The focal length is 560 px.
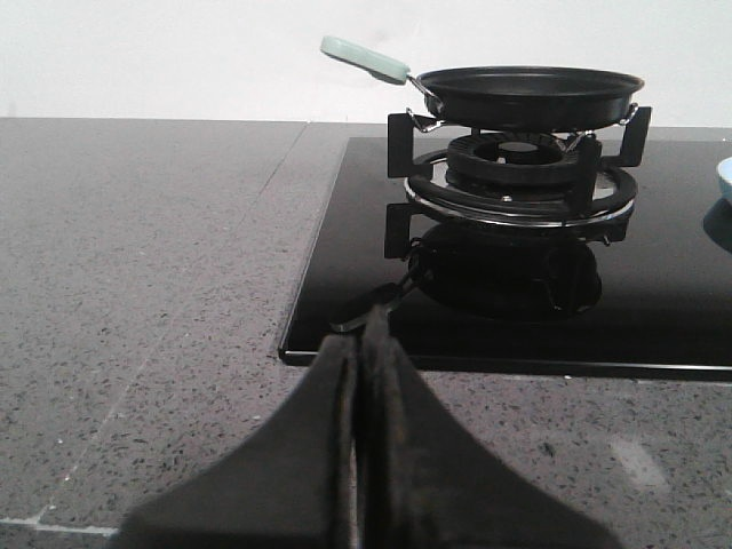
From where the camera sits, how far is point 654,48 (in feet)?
2.17

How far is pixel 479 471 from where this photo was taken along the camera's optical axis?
0.07 meters

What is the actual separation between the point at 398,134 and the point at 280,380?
0.786ft

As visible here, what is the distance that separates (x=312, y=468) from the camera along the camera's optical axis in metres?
0.07

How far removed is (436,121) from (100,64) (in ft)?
1.59

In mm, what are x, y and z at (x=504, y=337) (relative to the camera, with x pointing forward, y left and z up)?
(264, -65, -42)

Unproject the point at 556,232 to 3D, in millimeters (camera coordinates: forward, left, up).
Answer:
(374, -126, 11)

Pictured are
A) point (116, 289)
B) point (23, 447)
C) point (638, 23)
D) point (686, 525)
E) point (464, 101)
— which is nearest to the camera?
point (686, 525)

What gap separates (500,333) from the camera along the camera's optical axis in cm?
26.8

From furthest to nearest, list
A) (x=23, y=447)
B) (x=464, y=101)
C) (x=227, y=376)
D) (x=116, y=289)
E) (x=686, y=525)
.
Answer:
(x=464, y=101) → (x=116, y=289) → (x=227, y=376) → (x=23, y=447) → (x=686, y=525)

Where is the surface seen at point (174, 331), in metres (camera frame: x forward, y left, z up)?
(0.277, 0.095, -0.040)

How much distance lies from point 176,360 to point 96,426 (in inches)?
1.78

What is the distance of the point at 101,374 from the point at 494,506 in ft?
0.74

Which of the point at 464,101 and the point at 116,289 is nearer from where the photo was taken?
the point at 116,289

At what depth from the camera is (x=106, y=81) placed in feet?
2.31

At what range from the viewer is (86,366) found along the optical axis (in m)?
0.25

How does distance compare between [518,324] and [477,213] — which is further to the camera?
[477,213]

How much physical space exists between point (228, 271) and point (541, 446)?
0.666ft

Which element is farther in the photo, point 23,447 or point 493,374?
point 493,374

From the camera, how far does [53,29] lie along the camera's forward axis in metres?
0.68

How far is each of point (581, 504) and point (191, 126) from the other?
625 mm

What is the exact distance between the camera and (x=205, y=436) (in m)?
0.21

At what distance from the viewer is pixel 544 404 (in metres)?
0.23
